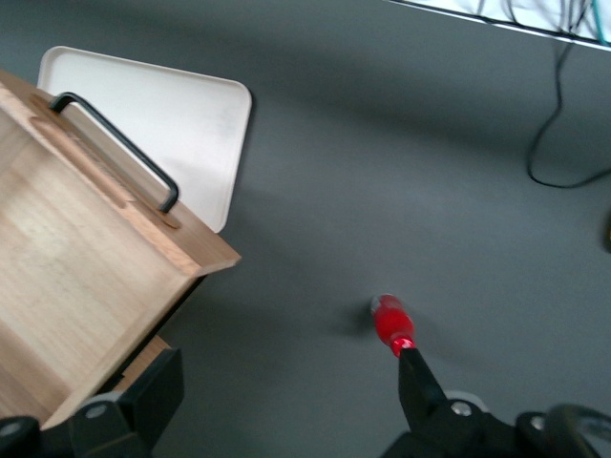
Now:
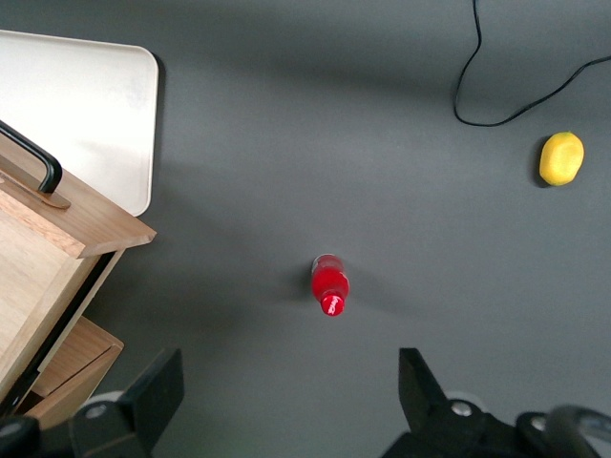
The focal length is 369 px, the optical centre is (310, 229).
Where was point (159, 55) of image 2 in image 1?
[254, 91]
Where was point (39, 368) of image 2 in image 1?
[124, 372]
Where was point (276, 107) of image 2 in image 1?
[355, 148]
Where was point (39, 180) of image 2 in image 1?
[159, 201]
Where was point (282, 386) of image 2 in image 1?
[325, 420]
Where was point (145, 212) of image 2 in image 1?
[220, 232]
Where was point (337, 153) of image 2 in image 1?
[408, 197]
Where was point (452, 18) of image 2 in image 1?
[534, 82]
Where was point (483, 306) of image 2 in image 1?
[539, 366]
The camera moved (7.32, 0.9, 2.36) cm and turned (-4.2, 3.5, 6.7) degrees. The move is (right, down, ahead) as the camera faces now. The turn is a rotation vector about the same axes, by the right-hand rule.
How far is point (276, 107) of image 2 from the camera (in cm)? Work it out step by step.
In image 1: (355, 148)
Lens distortion: small
Without the rotation = (355, 148) rotated by (4.2, -3.5, -6.7) degrees = (321, 116)
Parallax in x = 321 - 276 = 45 px
Pixels from centre = 321 - 310 = 11 px
Depth = (focal length · move right - pixels from centre · move ahead) / parallax = (369 · 7.32 - 11 · 2.36) / 45 = (2701.08 - 25.96) / 45 = 2675.12 / 45 = 59.4 cm
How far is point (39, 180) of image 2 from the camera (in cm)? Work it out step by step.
In image 1: (159, 201)
Lens distortion: small
Without the rotation = (159, 201) rotated by (4.2, -3.5, -6.7) degrees = (127, 192)
Parallax in x = 127 - 39 = 88 px
Pixels from centre = 127 - 310 = -183 px
Depth = (focal length · move right - pixels from centre · move ahead) / parallax = (369 · 7.32 - (-183) · 2.36) / 88 = (2701.08 - (-431.88)) / 88 = 3132.96 / 88 = 35.6 cm
